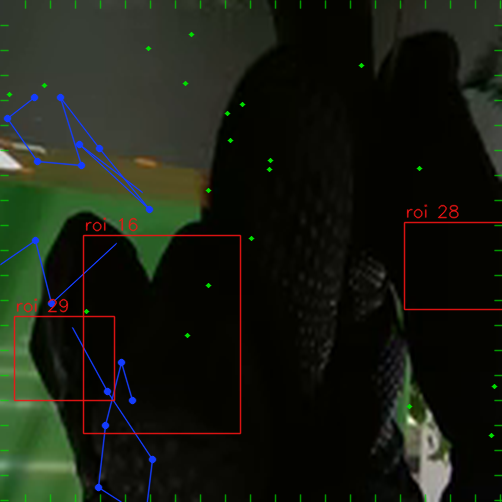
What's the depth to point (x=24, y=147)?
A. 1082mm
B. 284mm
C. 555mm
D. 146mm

B.

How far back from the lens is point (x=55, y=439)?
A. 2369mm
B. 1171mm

B.

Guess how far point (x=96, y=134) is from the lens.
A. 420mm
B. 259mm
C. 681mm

B.

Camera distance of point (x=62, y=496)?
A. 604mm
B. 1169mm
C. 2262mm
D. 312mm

B.

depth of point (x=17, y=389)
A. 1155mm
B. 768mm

A.

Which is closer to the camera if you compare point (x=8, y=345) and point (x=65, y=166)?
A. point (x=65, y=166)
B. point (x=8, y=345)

A.

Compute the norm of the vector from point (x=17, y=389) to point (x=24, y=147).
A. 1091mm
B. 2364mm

A.

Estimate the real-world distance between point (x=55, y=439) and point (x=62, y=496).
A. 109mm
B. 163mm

A.

